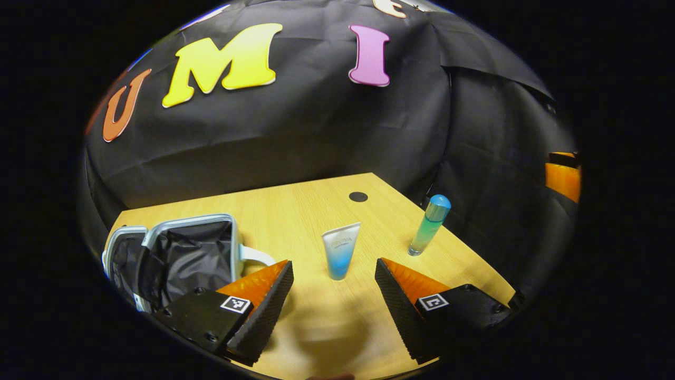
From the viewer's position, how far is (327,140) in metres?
0.484

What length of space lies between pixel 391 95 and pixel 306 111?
0.297 m

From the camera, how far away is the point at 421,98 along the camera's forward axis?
483 mm

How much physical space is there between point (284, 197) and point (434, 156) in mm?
645

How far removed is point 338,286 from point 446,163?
70.0 cm

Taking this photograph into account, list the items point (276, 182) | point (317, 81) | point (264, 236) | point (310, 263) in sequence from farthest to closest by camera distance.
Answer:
1. point (276, 182)
2. point (317, 81)
3. point (264, 236)
4. point (310, 263)

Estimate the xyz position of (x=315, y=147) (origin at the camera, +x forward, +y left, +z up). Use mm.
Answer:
(482, 64, 151)

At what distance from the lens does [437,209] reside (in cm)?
21.7

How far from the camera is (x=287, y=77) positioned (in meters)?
0.337

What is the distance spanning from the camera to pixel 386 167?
616 millimetres

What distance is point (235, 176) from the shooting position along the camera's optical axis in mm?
430

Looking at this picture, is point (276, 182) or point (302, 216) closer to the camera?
point (302, 216)

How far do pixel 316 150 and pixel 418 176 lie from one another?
45.9 cm

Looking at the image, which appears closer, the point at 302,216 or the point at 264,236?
the point at 264,236

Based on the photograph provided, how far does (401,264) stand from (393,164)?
0.455 metres

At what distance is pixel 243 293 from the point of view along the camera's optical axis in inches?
2.92

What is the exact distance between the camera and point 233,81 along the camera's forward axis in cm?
28.2

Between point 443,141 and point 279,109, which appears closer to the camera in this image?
point 279,109

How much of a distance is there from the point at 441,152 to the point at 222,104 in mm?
853

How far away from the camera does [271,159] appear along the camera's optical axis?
1.475 ft

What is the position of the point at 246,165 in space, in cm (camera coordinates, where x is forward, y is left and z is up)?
(42.7, 26.1, 8.5)

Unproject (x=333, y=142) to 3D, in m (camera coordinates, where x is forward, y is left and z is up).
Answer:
(0.495, 0.011, 0.172)

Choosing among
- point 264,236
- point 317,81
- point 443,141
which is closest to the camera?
point 264,236
